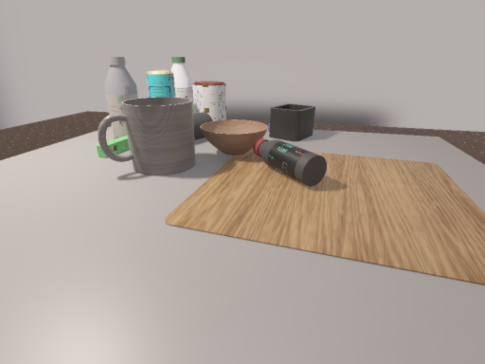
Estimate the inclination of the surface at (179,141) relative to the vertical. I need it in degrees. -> 1°.
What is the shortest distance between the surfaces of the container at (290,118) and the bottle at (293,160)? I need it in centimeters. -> 13 centimeters.
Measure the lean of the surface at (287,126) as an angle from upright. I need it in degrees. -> 0°.
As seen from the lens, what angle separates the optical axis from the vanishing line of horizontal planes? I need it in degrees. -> 24°.
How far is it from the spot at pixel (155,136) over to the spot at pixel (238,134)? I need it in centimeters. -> 13 centimeters.
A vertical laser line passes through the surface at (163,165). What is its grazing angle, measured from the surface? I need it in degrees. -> 1°.
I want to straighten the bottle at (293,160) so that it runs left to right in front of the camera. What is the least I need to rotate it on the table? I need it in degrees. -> 60°.
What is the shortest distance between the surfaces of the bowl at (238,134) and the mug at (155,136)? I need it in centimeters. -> 2 centimeters.
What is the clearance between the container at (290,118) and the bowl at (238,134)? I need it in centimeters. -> 8 centimeters.
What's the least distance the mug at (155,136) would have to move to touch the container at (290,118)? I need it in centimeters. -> 21 centimeters.
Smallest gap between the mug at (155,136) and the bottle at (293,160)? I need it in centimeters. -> 9 centimeters.
